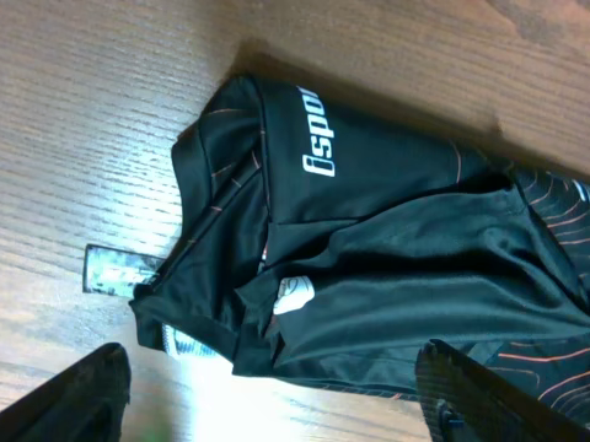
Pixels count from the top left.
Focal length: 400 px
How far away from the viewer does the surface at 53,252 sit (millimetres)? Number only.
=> 206
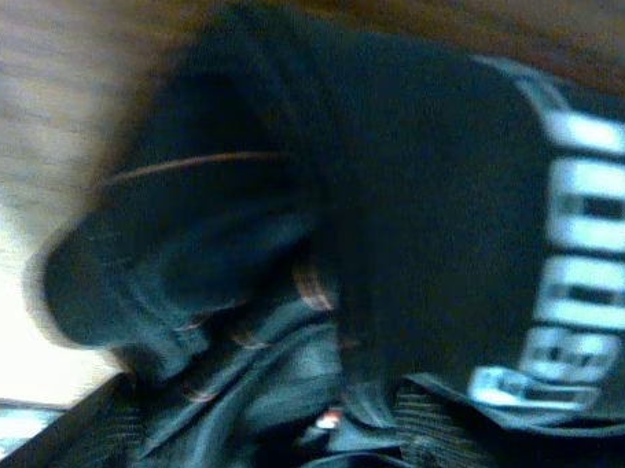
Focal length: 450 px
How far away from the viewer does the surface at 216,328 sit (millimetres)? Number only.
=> 70
